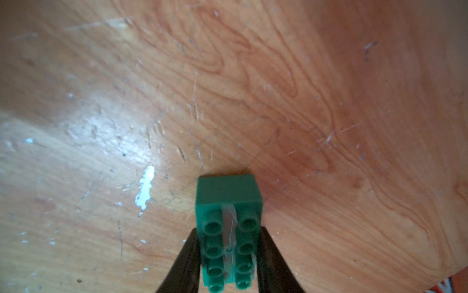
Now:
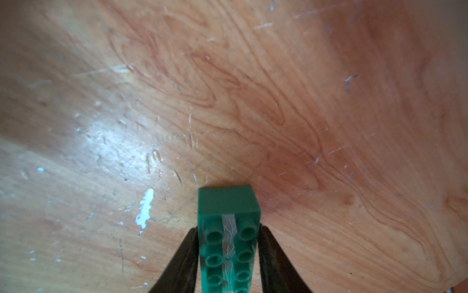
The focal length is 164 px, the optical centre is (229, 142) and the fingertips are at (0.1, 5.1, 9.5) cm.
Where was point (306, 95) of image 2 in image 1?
[322, 63]
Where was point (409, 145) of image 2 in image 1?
[425, 124]
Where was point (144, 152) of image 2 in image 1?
[144, 124]
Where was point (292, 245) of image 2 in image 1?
[298, 230]
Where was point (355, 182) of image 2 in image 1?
[366, 164]
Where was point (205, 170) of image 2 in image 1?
[210, 147]
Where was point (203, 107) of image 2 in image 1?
[209, 73]
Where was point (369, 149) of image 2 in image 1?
[383, 127]
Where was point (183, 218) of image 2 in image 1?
[186, 199]
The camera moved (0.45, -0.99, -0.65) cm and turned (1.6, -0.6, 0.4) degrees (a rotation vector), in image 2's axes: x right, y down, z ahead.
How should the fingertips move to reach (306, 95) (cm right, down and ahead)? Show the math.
In image 1: (322, 63)
Lens distortion: small
With the camera's turn undone = (322, 63) rotated by (-1.6, 0.6, -0.4) degrees = (323, 67)
Shift in y = 67 - 95 = -28 px
Pixels from centre = 67 - 142 = -75 px
Depth = (focal length * move down - pixels from centre * move ahead) / shift = (164 * (-0.99) - (-75) * (-0.65)) / (-28) = (-162.36 - 48.75) / (-28) = -211.11 / (-28) = 7.5 cm
Right of the camera ≈ 3.6 cm
Down from the camera ≈ -2.0 cm
Offset = (right, down, depth) - fingertips = (3.6, -2.0, 7.5) - (0.1, 5.1, 9.5) = (3.5, -7.1, -2.0) cm
Would the fingertips close on that exact spot? no
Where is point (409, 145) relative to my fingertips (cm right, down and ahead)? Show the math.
In image 1: (425, 124)
Lens distortion: small
With the camera's turn undone = (425, 124) rotated by (-1.6, 0.6, -0.4) degrees = (429, 127)
Shift in x = 429 - 409 = 20 px
Pixels from centre = 429 - 229 = 200 px
Depth = (focal length * move right - pixels from centre * move ahead) / shift = (164 * 0.45 - 200 * (-0.65)) / 20 = (73.8 - (-130)) / 20 = 203.8 / 20 = 10.2 cm
Right of the camera = (x - centre x) * depth / focal length = (409 - 229) * 10.2 / 164 = 11.2 cm
Down from the camera = (y - centre y) * depth / focal length = (145 - 142) * 10.2 / 164 = 0.2 cm
Offset = (right, down, depth) - fingertips = (11.2, 0.2, 10.2) - (0.1, 5.1, 9.5) = (11.1, -4.9, 0.7) cm
Would the fingertips close on that exact spot? no
